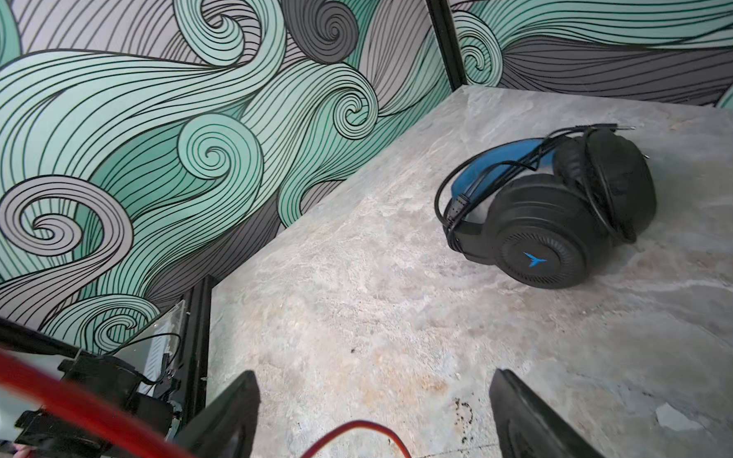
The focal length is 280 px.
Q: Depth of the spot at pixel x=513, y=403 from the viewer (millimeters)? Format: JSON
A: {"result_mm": 79}
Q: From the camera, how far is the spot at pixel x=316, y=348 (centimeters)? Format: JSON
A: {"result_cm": 36.8}
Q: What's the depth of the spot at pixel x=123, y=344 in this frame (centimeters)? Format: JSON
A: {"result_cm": 64.7}
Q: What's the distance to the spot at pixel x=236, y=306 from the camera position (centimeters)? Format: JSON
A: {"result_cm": 51.8}
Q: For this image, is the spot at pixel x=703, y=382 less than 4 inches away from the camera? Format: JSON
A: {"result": false}
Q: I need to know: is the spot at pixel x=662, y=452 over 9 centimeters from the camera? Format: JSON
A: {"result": true}
